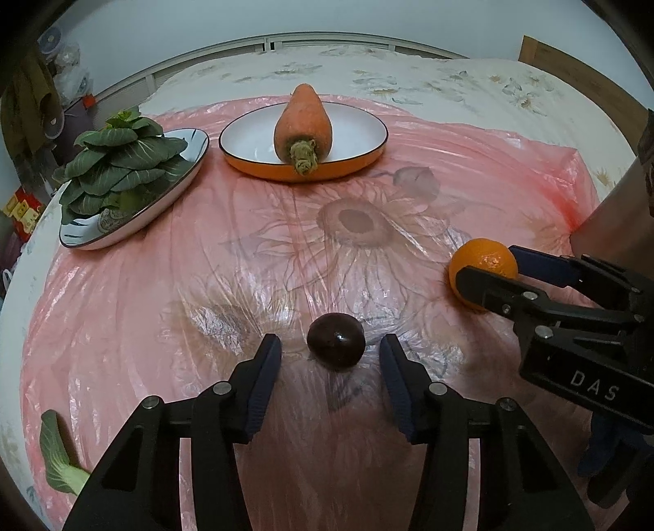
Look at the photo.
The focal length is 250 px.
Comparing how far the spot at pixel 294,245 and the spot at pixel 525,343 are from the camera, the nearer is the spot at pixel 525,343.
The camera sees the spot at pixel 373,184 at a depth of 0.19 m.
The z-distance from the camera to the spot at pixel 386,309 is 0.13 m.
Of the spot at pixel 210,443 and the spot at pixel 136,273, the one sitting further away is the spot at pixel 136,273.
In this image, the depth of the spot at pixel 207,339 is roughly 0.11 m.
